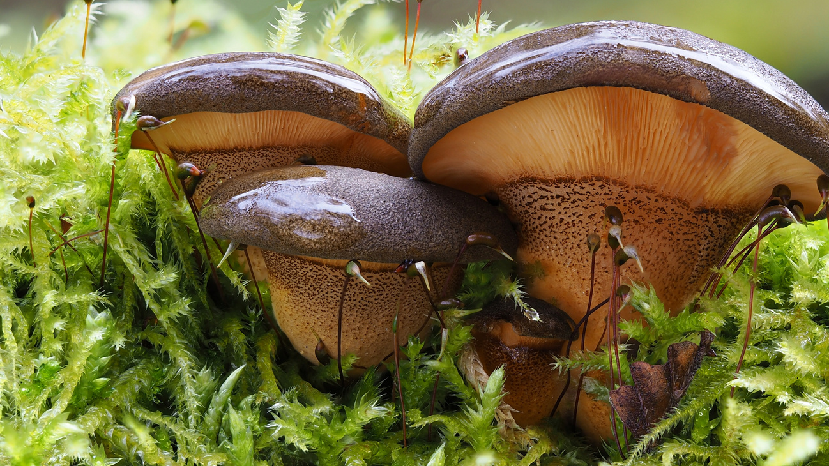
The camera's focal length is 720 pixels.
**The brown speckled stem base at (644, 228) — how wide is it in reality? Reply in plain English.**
I'd put it at 1.0 in.

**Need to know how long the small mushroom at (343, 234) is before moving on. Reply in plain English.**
Roughly 1.4 in.

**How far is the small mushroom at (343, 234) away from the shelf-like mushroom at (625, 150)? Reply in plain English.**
That's roughly 1.2 in.

